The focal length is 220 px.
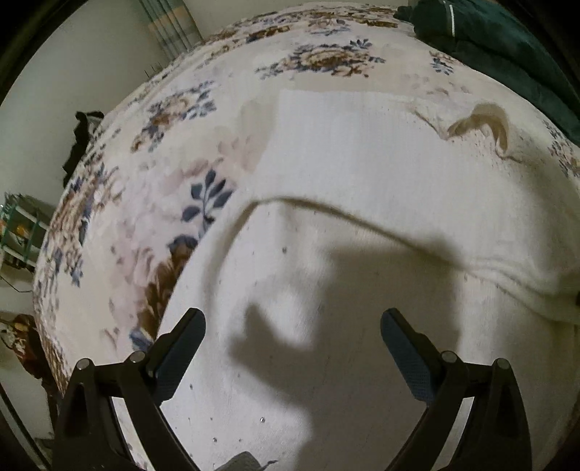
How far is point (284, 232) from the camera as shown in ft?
0.561

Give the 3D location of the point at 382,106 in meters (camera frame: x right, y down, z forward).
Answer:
(0.109, -0.166, 0.209)

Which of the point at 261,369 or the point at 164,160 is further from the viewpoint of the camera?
the point at 164,160

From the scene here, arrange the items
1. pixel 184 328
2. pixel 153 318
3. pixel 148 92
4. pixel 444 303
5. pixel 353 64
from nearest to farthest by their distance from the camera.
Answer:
1. pixel 184 328
2. pixel 444 303
3. pixel 153 318
4. pixel 353 64
5. pixel 148 92

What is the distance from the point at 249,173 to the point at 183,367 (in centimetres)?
18.4

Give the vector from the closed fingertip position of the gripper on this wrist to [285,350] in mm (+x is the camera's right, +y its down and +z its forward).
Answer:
(-4, 37, 9)

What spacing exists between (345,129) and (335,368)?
216 mm

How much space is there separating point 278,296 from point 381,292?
73 mm

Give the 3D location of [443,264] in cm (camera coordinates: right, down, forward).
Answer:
(11.6, 1.4, 14.0)

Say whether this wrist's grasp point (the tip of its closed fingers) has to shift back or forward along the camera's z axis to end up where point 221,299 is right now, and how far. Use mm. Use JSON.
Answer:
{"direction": "forward", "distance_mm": 28}

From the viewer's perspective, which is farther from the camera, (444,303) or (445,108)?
(445,108)

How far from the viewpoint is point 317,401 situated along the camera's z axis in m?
0.122

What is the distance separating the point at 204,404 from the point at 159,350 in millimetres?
103

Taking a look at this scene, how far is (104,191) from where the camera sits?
274mm

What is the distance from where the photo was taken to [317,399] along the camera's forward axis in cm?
12.3

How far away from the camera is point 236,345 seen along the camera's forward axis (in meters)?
0.145

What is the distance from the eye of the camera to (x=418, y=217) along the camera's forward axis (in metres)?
0.157

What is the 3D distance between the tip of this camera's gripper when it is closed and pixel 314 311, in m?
0.025

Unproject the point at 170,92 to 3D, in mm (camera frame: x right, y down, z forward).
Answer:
(-284, -358, 367)

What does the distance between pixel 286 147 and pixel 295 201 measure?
6.5cm

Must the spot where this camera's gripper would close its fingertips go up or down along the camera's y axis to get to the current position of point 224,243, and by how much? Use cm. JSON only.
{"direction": "up", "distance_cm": 3.7}

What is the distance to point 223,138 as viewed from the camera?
245 mm

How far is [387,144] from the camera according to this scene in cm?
18.9

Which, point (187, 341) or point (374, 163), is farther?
point (374, 163)

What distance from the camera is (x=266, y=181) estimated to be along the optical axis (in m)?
0.194

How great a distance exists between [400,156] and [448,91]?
20.7 cm

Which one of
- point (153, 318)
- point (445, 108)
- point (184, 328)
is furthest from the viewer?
point (445, 108)
